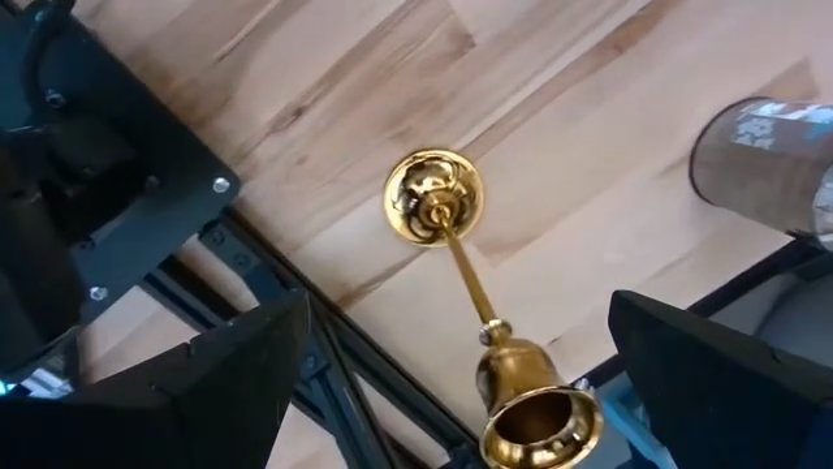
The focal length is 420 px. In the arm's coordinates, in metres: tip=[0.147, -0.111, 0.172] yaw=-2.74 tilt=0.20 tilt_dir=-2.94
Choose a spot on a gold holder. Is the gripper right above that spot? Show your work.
Gold holder: at (542, 434)
Spot straight below the gripper: (381, 166)
Gap right in the picture ≈ 0.021 m
Gap up in the picture ≈ -0.035 m
Picture right, in the arm's axes = (cos(yaw), sin(yaw)) = (cos(-2.74), sin(-2.74)) = (-0.920, -0.391)
Picture up, in the arm's axes = (-sin(yaw), cos(yaw)) = (0.391, -0.920)
Move = gap right × picture right + gap up × picture up = 0.021 × (-0.920, -0.391) + (-0.035) × (0.391, -0.920) = (-0.033, 0.024) m
New position = tip + move = (0.147, -0.111) + (-0.033, 0.024) = (0.114, -0.087) m
Length of the move = √((-0.033)² + 0.024²) = 0.041 m
Lined up (within 0.02 m)? 0.041 ≥ 0.02, so no
